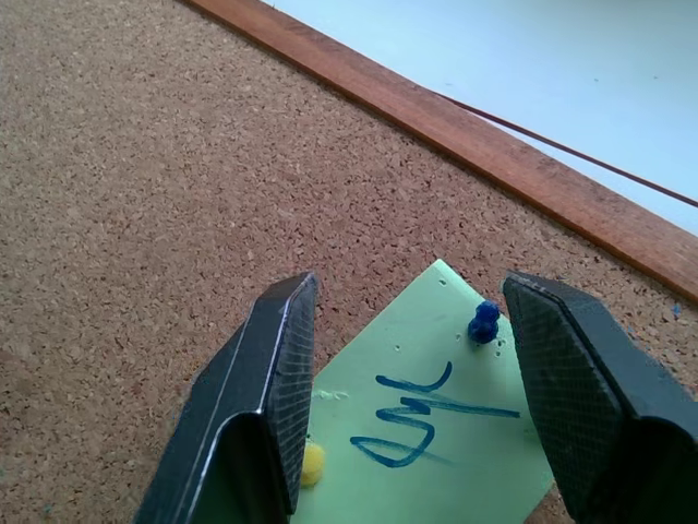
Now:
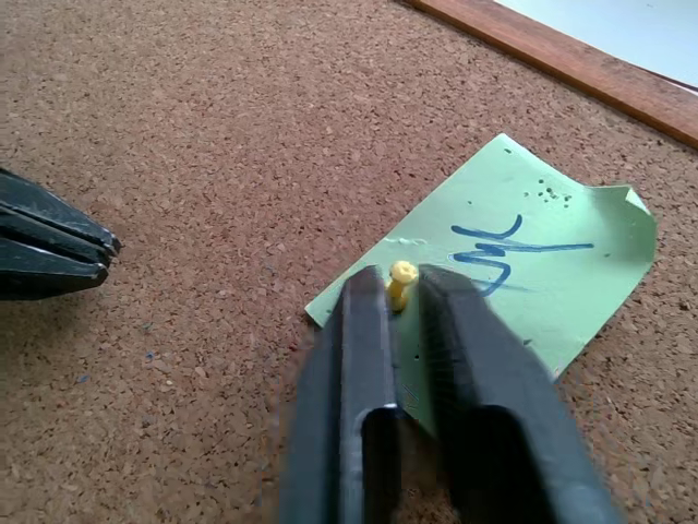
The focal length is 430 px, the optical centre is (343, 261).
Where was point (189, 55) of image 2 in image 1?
[107, 163]
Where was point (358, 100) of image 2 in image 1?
[282, 216]
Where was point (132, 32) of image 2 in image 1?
[49, 136]
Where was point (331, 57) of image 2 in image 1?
[256, 162]
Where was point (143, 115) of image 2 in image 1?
[56, 240]
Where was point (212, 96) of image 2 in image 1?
[129, 215]
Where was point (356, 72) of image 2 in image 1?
[281, 180]
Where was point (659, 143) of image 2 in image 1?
[596, 260]
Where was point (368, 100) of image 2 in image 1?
[292, 216]
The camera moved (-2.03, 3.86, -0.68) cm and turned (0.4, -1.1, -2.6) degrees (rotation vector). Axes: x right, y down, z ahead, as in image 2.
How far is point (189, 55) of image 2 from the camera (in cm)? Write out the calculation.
Match in image 1: (107, 163)
Lens distortion: small
Without the rotation = (107, 163) rotated by (-0.4, 1.1, 2.6) degrees = (123, 157)
Shift in y = 157 - 55 = 102 px
Pixels from centre = 157 - 261 = -104 px
Depth = (focal length * move down - pixels from centre * move ahead) / shift = (430 * 3.86 - (-104) * (-0.68)) / 102 = (1659.8 - 70.72) / 102 = 1589.08 / 102 = 15.6 cm
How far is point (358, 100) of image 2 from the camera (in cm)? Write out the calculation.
Match in image 1: (282, 216)
Lens distortion: small
Without the rotation = (282, 216) rotated by (-0.4, 1.1, 2.6) degrees = (292, 217)
Shift in y = 217 - 100 = 117 px
Pixels from centre = 217 - 261 = -44 px
Depth = (focal length * move down - pixels from centre * move ahead) / shift = (430 * 3.86 - (-44) * (-0.68)) / 117 = (1659.8 - 29.92) / 117 = 1629.88 / 117 = 13.9 cm
